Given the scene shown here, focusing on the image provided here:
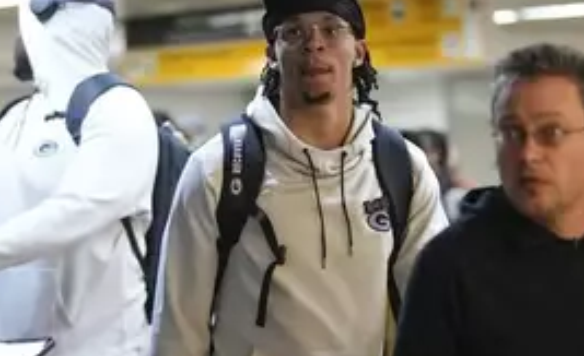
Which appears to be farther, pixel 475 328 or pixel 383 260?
pixel 383 260

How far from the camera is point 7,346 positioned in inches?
212

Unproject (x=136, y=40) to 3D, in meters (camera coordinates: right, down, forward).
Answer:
(-1.66, -1.47, 22.05)

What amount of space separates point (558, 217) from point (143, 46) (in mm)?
18335

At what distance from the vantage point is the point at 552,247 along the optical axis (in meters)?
3.85

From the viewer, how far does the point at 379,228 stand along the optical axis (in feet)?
15.7

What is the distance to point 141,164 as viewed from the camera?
227 inches

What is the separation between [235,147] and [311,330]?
1.50ft

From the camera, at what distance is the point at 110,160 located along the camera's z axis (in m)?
5.67

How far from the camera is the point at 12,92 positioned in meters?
25.6

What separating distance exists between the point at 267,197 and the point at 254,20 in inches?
599

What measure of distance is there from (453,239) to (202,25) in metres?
17.0

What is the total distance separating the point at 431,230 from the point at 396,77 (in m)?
19.0

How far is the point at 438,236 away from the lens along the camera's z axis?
156 inches

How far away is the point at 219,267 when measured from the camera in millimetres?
4743

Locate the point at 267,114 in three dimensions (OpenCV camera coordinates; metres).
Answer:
(-0.06, -0.15, 4.76)

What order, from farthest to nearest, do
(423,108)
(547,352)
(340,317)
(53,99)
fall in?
(423,108), (53,99), (340,317), (547,352)

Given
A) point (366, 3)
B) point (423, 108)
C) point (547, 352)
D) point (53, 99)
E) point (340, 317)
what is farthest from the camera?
point (423, 108)

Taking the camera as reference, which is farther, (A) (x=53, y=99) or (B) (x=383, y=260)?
(A) (x=53, y=99)

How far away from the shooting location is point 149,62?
22256 mm

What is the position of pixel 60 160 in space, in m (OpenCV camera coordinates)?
(-0.65, -0.05, 5.82)

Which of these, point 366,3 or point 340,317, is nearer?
point 340,317

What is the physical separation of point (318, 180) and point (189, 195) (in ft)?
0.98
